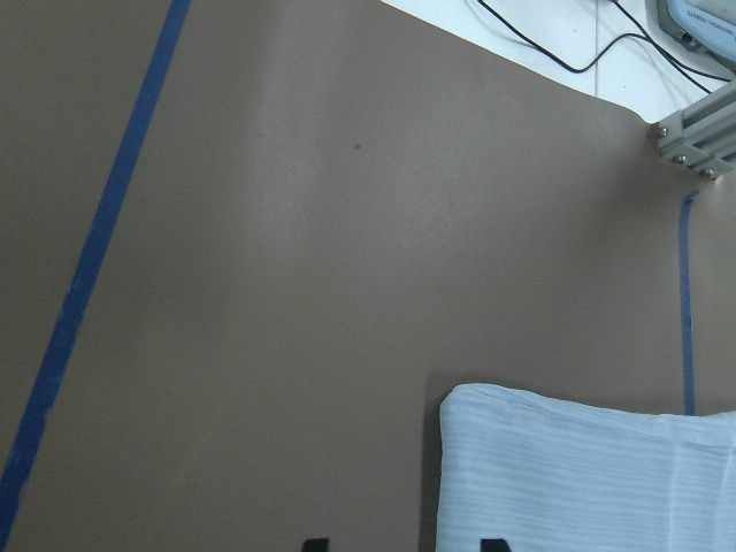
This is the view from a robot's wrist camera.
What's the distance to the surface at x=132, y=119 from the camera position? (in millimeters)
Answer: 282
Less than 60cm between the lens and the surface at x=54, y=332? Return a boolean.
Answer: true
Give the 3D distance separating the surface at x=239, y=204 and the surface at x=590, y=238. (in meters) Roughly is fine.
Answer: 0.25
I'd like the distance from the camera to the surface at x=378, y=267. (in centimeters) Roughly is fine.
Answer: 32
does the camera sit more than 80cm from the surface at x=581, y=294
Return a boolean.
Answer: false
